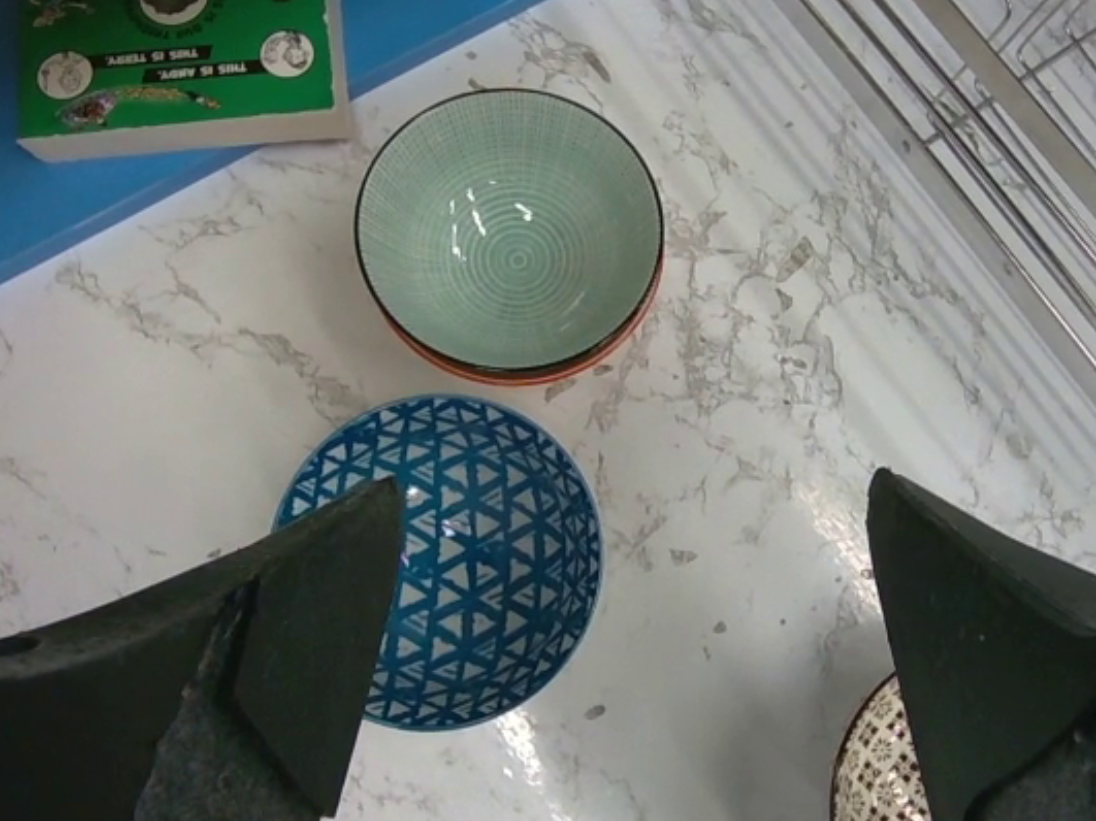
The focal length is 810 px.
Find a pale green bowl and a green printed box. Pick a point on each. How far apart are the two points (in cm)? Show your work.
Pale green bowl: pixel (510, 230), depth ≈ 34.3 cm
Green printed box: pixel (176, 19), depth ≈ 34.6 cm
Offset in the image plane ≈ 17.3 cm
Depth offset = 34.6 − 34.3 = 0.3 cm
Total distance = √(offset in the image plane² + depth offset²) = √(17.3² + 0.3²) = 17.3 cm
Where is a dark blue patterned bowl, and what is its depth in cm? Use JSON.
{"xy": [455, 555], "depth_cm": 33.4}
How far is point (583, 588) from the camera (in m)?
0.294
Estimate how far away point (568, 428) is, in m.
0.357
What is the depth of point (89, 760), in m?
0.066
